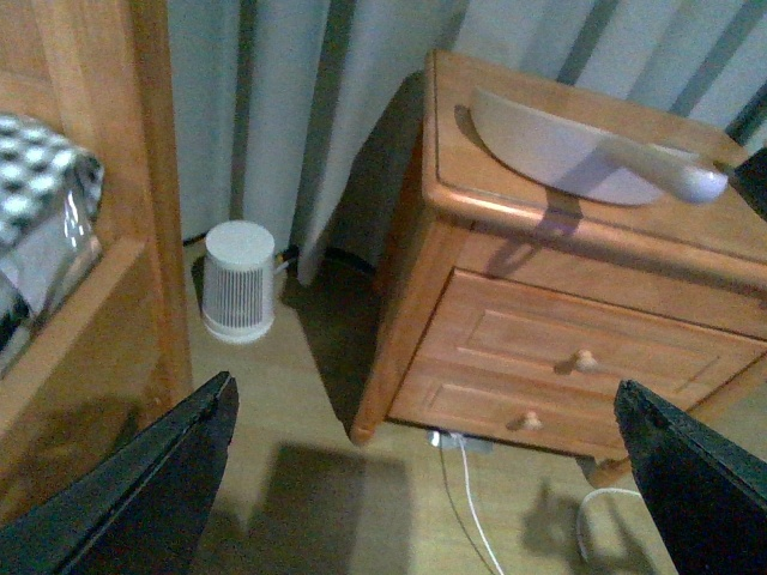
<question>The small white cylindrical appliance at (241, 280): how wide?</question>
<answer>115 mm</answer>
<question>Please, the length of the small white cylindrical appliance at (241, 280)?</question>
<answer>around 217 mm</answer>
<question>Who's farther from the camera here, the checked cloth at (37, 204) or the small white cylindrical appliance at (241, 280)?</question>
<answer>Farther: the small white cylindrical appliance</answer>
